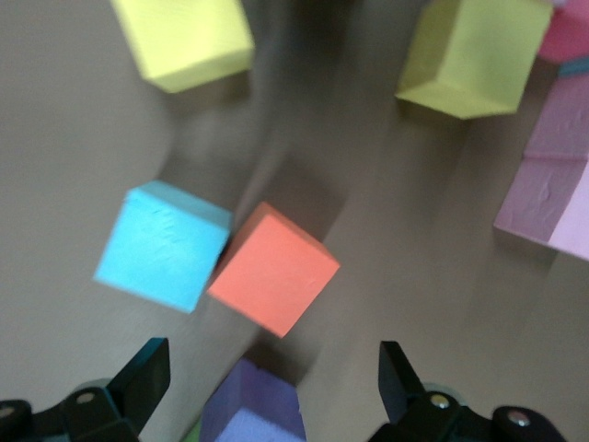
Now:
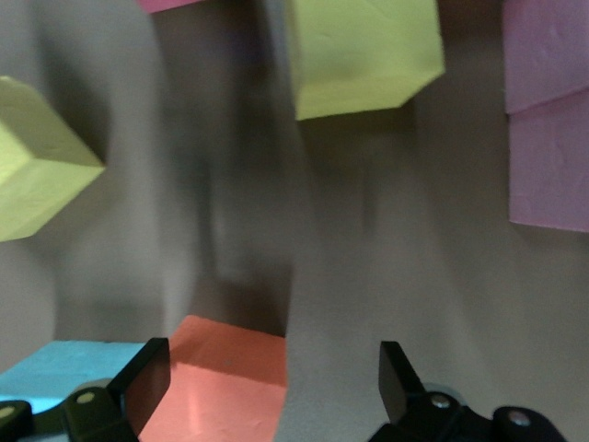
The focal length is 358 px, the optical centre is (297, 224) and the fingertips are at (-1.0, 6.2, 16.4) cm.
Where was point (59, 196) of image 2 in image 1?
[213, 74]
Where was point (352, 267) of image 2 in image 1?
[383, 215]
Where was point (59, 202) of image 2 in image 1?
[209, 77]
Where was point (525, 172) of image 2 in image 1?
[518, 196]
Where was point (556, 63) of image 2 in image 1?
[571, 135]
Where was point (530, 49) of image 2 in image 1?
[559, 118]
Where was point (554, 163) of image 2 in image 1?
[540, 196]
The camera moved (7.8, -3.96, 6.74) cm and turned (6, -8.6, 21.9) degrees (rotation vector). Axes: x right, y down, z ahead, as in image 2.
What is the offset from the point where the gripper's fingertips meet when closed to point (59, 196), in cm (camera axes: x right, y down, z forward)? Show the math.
Match in image 1: (213, 74)
Lens distortion: small
Corrected for the turn = (213, 74) rotated by (-6, 8.6, -21.9) degrees = (229, 149)
Disparity in x = 229 − 59 = 170 px
Pixels from centre = 229 − 297 = -68 px
Depth = (focal length × move right − pixels from centre × move ahead) ÷ disparity = (358 × 7.8 − (-68) × 6.74) ÷ 170 = (2792.4 − (-458.32)) ÷ 170 = 3250.72 ÷ 170 = 19.1 cm
Right of the camera = (x − centre x) × depth ÷ focal length = (59 − 297) × 19.1 ÷ 358 = -12.7 cm
Down from the camera = (y − centre y) × depth ÷ focal length = (196 − 224) × 19.1 ÷ 358 = -1.5 cm
From the fingertips = (right, down, depth) − fingertips = (-12.7, -1.5, 19.1) − (-1.0, 6.2, 16.4) = (-11.7, -7.7, 2.7) cm
Between the fingers? no
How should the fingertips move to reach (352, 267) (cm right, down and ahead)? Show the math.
Match in image 1: (383, 215)
Lens distortion: small
Corrected for the turn = (383, 215) rotated by (-6, 8.6, -21.9) degrees = (438, 209)
Disparity in x = 438 − 352 = 86 px
Pixels from centre = 438 − 297 = 141 px
Depth = (focal length × move right − pixels from centre × move ahead) ÷ disparity = (358 × 7.8 − 141 × 6.74) ÷ 86 = (2792.4 − 950.34) ÷ 86 = 1842.06 ÷ 86 = 21.4 cm
Right of the camera = (x − centre x) × depth ÷ focal length = (352 − 297) × 21.4 ÷ 358 = 3.3 cm
Down from the camera = (y − centre y) × depth ÷ focal length = (267 − 224) × 21.4 ÷ 358 = 2.6 cm
From the fingertips = (right, down, depth) − fingertips = (3.3, 2.6, 21.4) − (-1.0, 6.2, 16.4) = (4.3, -3.6, 5.0) cm
Between the fingers? no
